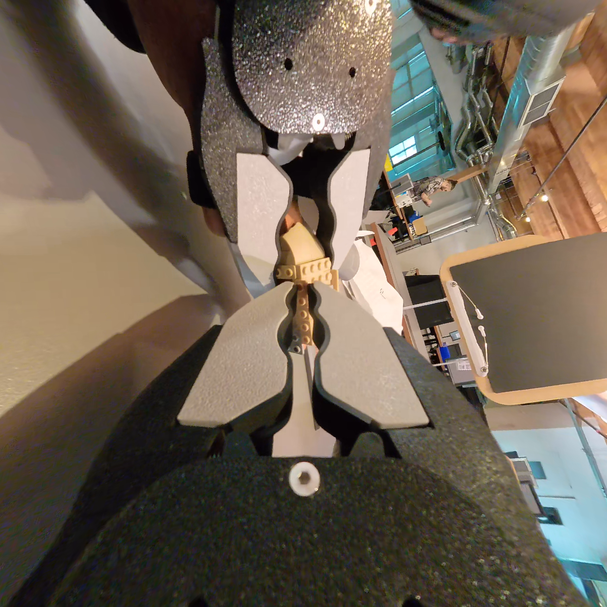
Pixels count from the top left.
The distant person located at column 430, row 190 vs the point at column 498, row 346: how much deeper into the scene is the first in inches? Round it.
about 164 inches
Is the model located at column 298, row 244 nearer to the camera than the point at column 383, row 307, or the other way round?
the model located at column 298, row 244
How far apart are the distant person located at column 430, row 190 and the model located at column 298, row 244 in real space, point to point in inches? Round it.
about 217 inches
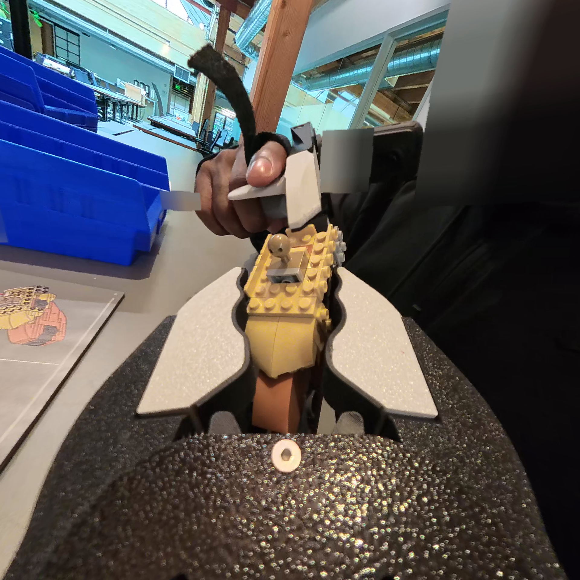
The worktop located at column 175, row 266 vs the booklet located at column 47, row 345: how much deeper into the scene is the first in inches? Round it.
about 6 inches
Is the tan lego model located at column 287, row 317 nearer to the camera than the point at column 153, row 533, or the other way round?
the point at column 153, row 533
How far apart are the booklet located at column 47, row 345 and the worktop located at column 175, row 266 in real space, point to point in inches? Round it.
about 7 inches
